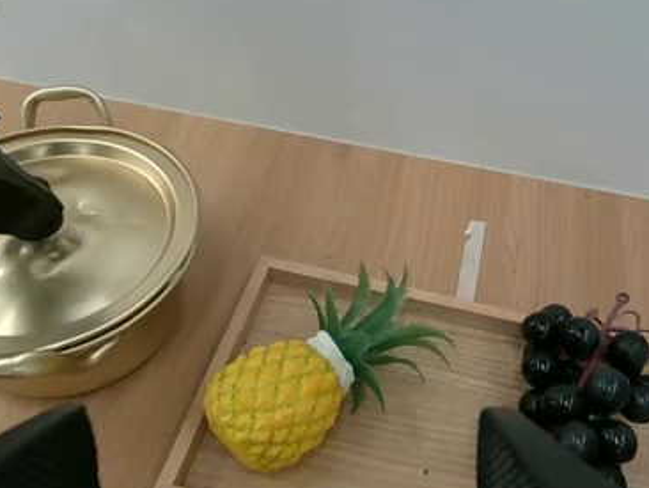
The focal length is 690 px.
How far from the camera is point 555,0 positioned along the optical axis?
1.362 ft

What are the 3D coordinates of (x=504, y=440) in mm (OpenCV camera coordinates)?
(27, 29, 101)

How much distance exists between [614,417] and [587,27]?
0.238m

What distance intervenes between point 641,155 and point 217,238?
303mm

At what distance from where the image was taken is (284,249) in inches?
18.51

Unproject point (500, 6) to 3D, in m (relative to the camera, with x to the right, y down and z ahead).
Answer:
(0.111, -0.149, 0.428)

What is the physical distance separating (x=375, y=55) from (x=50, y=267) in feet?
0.839

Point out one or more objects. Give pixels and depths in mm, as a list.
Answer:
- pot (34, 263): 362 mm
- pineapple (277, 401): 320 mm

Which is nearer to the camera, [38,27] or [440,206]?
[440,206]

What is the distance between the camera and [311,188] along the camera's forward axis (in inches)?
20.04

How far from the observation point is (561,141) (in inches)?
19.19

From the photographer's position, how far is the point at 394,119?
20.31 inches

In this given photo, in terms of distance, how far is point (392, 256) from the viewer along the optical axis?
0.466 m

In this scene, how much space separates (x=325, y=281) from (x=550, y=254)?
161mm

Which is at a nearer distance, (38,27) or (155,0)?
(155,0)

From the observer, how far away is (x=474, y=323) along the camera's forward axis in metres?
0.411

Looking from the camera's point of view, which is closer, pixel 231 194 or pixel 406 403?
pixel 406 403

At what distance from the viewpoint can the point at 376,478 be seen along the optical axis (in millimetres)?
353
